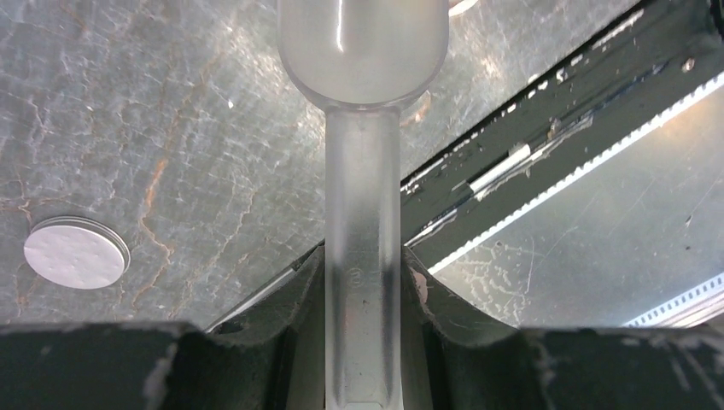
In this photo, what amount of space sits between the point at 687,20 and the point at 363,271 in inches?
15.50

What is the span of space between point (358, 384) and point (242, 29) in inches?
10.29

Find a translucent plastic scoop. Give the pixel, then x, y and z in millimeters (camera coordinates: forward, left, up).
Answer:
(363, 51), at (110, 1, 46)

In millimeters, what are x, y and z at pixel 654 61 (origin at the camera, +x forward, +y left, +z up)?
(338, -265, 134)

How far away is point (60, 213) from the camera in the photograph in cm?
33.4

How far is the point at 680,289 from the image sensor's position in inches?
21.94

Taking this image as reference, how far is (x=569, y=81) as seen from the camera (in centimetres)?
33.9

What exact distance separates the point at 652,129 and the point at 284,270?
0.421 m

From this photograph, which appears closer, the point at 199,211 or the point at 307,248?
the point at 199,211

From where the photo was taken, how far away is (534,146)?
0.371 m

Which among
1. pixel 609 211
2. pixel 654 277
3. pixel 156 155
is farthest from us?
pixel 654 277

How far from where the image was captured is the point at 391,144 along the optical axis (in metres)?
0.116

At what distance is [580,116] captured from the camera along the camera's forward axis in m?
0.360

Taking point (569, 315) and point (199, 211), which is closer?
point (199, 211)

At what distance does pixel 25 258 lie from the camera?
35.5cm

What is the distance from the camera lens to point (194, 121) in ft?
1.006

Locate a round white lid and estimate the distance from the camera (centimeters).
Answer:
[76,252], 34.8 centimeters

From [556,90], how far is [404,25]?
0.292m

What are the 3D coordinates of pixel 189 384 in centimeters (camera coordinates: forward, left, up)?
(3.4, 1.7, -1.7)
